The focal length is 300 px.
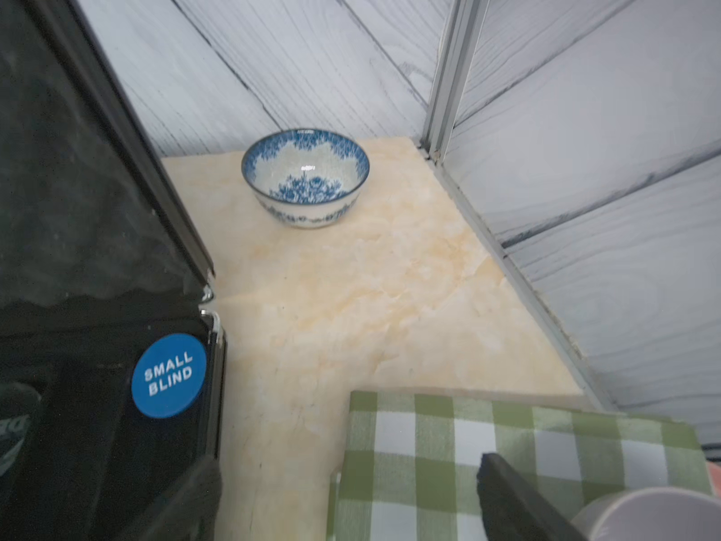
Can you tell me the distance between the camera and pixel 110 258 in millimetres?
164

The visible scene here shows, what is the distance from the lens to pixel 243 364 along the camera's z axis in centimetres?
21.5

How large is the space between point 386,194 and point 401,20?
7.20 inches

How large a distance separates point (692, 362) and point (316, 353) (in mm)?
277

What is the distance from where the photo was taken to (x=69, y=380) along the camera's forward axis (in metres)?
0.180

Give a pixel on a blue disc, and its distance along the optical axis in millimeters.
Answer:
(170, 374), 177 millimeters

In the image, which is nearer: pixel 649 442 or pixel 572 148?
pixel 649 442

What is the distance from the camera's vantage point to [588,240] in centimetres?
29.0

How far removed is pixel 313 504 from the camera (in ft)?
0.547

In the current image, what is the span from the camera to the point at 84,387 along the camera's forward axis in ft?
0.587

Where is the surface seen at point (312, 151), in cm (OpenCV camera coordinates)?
(-5.3, -11.8, 33.0)

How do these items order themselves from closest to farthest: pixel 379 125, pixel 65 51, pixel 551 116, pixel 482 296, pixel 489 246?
pixel 65 51
pixel 482 296
pixel 551 116
pixel 489 246
pixel 379 125

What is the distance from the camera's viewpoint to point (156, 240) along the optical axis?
155mm

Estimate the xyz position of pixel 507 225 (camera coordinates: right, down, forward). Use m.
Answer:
(0.173, -0.048, 0.367)

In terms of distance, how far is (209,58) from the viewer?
1.109 ft

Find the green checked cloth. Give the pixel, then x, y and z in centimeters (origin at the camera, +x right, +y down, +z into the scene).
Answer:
(485, 435), at (7.7, 9.5, 18.4)

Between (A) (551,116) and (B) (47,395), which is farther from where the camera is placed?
(A) (551,116)

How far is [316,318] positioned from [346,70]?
11.53 inches

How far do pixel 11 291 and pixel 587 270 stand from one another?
1.449 ft
